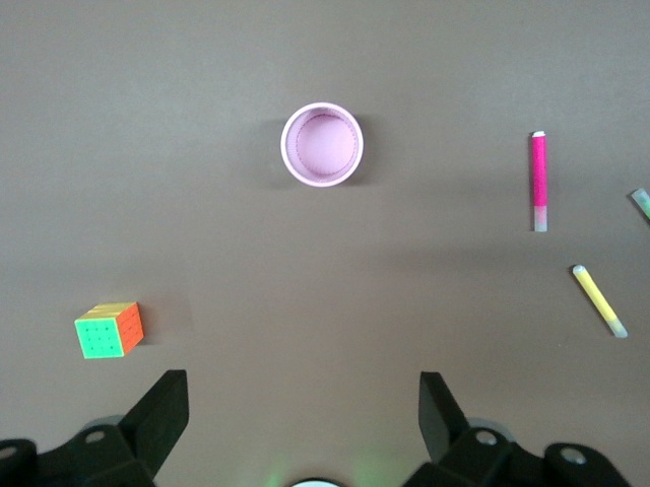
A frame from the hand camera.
distance camera to the pink cup at pixel (322, 143)	0.519 m
farther from camera (the pink marker at pixel (539, 181) vs the spot at pixel (372, 398))	The spot at pixel (372, 398)
measured depth of the spot at pixel (9, 309)	0.607 m
the spot at pixel (15, 200) distance from viewpoint	0.562 m
d(the pink marker at pixel (539, 181), the pink cup at pixel (322, 143))	0.289 m
depth order the spot at pixel (248, 29) vs the spot at pixel (233, 304) - farther	The spot at pixel (233, 304)
lens-to-spot at pixel (179, 211) distance	0.555 m
the spot at pixel (302, 53) z distance from camera	0.495 m
